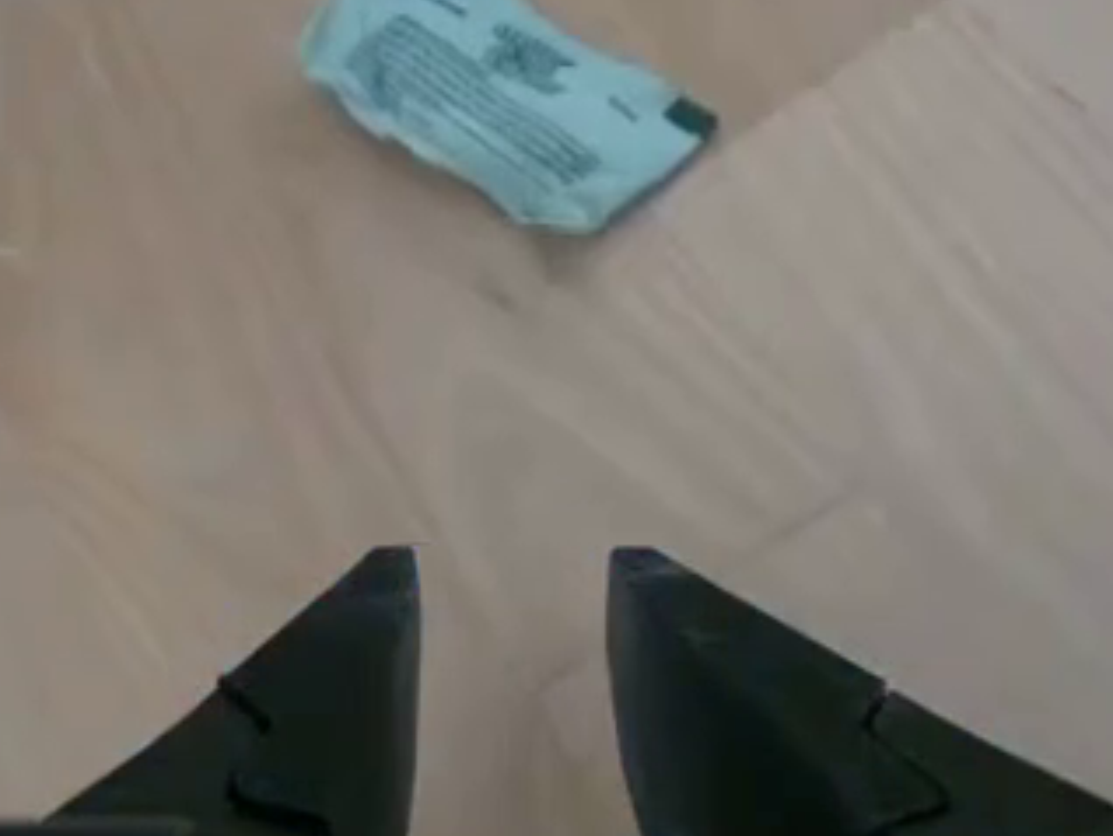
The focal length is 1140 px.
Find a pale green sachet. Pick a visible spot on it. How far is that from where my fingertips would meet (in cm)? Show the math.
Where the fingertips would meet: at (510, 592), depth: about 10.9 cm
Pale green sachet: at (551, 124), depth: about 14.9 cm
Ahead = object depth - fingertip depth = 14.9 - 10.9 = 4.0 cm
Right of the fingertips: about 0.9 cm
Down from the fingertips: about -5.5 cm
Straight-line distance = sqrt(ahead^2 + right^2 + down^2) = sqrt(4.0^2 + 0.9^2 + (-5.5)^2) = 6.9 cm
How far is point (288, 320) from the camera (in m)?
0.16
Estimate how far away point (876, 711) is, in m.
0.07
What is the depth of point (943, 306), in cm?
13.3
